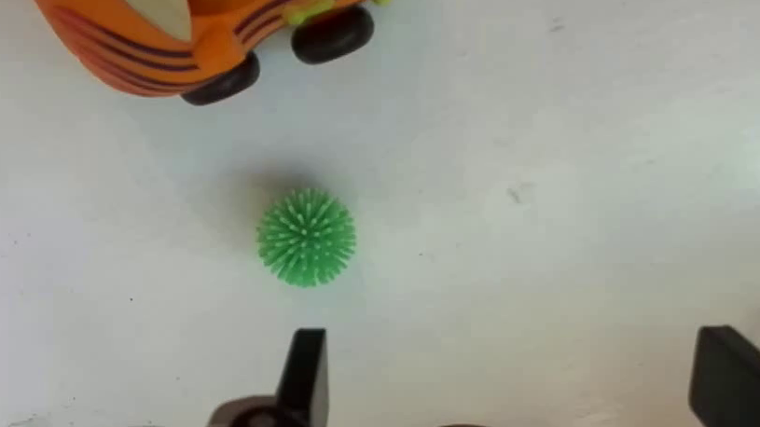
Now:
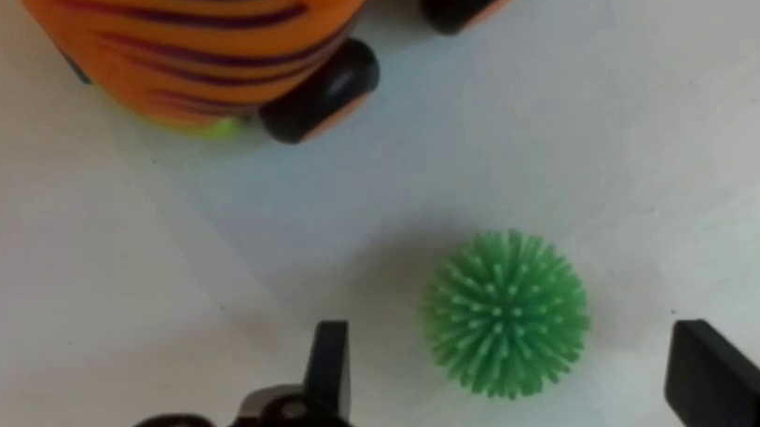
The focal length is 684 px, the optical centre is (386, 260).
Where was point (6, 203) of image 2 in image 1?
[1, 80]
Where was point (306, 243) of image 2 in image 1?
[199, 157]
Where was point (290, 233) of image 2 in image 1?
[190, 148]
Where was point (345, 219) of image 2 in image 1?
[227, 148]
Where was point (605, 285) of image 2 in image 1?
[383, 228]
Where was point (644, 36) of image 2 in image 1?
[440, 86]
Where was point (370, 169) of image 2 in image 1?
[249, 121]
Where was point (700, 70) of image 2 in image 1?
[469, 116]
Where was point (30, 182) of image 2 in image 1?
[19, 71]
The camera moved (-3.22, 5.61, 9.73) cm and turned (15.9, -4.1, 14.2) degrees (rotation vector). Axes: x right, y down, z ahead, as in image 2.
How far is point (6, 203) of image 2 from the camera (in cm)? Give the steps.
In image 1: (1, 80)
Lens distortion: small
Corrected for the turn = (1, 80) rotated by (-15.9, 4.1, -14.2) degrees = (60, 363)
Shift in y = 363 - 203 = 160 px
Pixels from centre = 363 - 260 = 103 px
Depth = (focal length · move down - pixels from centre · move ahead) / shift = (684 · 5.61 - 103 · 9.73) / 160 = (3837.24 - 1002.19) / 160 = 2835.05 / 160 = 17.7 cm
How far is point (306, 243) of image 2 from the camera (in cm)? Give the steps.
In image 1: (199, 157)
Lens distortion: small
Corrected for the turn = (199, 157) rotated by (-15.9, 4.1, -14.2) degrees = (254, 389)
Shift in y = 389 - 243 = 146 px
Pixels from centre = 389 - 260 = 129 px
Depth = (focal length · move down - pixels from centre · move ahead) / shift = (684 · 5.61 - 129 · 9.73) / 146 = (3837.24 - 1255.17) / 146 = 2582.07 / 146 = 17.7 cm
